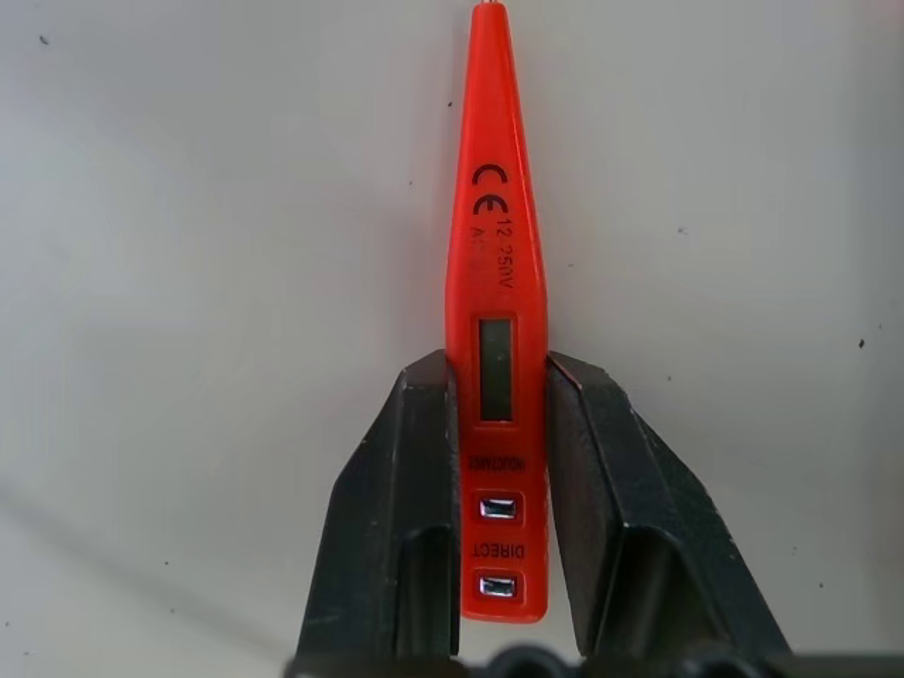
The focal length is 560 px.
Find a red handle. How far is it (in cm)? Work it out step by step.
Location: (497, 367)
Edge pixels: (446, 313), (545, 312)
Span in pixels = √((545 − 446)² + (313 − 312)²) = 99 px
Real span ≈ 1.6 cm
Depth = focal length × real span ÷ span in pixels = 560 × 1.6 ÷ 99 = 9.1 cm
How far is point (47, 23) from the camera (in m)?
0.095
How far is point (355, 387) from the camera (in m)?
0.101
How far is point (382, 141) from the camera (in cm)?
9.4
